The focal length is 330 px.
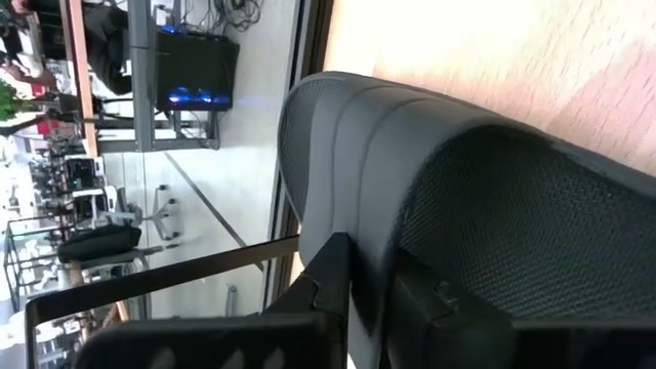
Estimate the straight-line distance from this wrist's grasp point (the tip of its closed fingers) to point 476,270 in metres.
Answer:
0.057

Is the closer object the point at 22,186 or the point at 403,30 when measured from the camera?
the point at 403,30

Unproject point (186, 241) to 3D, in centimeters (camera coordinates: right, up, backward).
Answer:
(-160.1, -59.1, -365.9)

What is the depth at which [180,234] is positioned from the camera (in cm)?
380.5

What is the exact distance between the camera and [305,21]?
0.767ft

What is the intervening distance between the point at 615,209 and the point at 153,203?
15.565ft

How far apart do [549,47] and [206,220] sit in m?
3.255

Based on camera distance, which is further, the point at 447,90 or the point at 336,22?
the point at 336,22

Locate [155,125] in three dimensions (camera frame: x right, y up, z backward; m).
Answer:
(-1.263, 0.449, -2.376)

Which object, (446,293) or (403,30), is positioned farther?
(403,30)

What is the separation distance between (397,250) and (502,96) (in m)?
0.109

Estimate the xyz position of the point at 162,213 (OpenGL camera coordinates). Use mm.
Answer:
(-2108, -323, -4140)

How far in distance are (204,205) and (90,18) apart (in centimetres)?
164.8

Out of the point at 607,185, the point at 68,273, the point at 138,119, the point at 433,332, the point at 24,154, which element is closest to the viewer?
the point at 433,332

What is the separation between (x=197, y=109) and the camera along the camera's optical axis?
7.411 feet

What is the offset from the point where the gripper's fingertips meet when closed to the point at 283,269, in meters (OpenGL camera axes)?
(-0.055, -0.059, -0.209)

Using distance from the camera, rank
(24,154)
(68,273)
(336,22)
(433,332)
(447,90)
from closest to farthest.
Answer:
(433,332)
(447,90)
(336,22)
(68,273)
(24,154)

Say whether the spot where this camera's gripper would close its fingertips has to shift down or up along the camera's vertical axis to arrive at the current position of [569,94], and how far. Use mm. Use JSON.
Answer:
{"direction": "up", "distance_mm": 56}

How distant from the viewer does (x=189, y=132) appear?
8.846ft

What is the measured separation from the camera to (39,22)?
2049 mm

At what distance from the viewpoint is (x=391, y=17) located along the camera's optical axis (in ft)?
0.642

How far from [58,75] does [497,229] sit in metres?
2.866

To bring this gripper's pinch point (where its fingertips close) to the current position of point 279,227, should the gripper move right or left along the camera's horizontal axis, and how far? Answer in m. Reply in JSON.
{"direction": "left", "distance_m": 0.056}

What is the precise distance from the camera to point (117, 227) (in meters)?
3.514

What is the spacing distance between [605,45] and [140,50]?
2420 millimetres

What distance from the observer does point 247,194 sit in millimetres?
2400

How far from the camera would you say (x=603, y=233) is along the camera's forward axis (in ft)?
0.364
